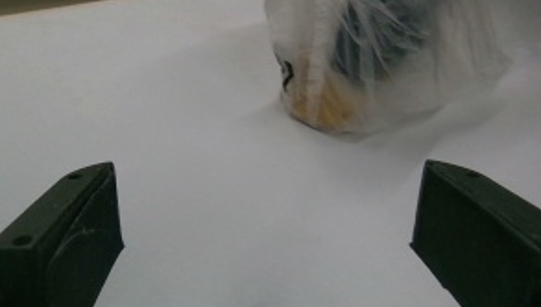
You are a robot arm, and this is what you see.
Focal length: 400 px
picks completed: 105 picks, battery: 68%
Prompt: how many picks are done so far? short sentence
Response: 105 picks have been completed so far.

Prompt: What distance separates the point at (x=405, y=139) from the camera? [cm] Round it. Reply in plain English.
Response: 28 cm, roughly.

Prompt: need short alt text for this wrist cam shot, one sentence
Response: A see-through plastic bag on a white surface, with two dark gripper fingers in the foreground.

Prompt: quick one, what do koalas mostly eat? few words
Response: Eucalyptus leaves

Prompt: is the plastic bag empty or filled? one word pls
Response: Filled

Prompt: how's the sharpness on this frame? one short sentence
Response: The image is soft and a bit blurry, with little fine detail.

